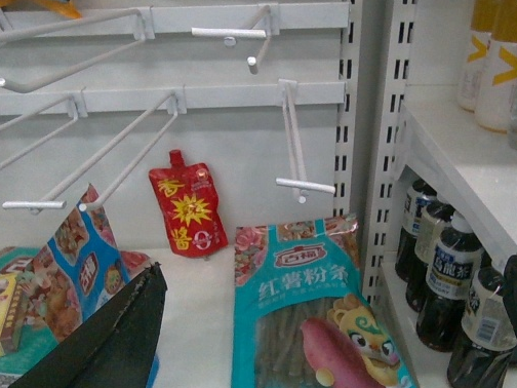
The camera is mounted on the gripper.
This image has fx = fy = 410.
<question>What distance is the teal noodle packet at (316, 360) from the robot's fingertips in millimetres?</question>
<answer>379</answer>
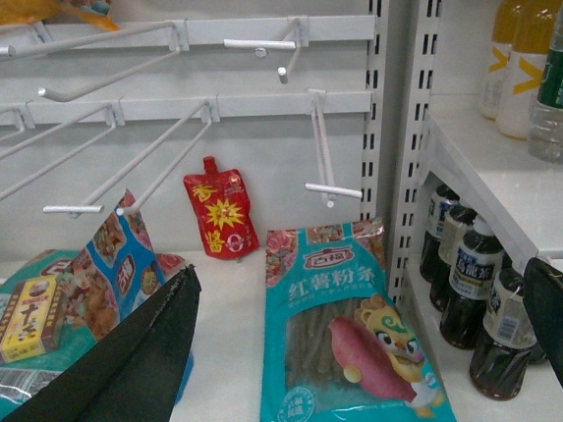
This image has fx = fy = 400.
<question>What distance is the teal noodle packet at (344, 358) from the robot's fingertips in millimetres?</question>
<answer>379</answer>
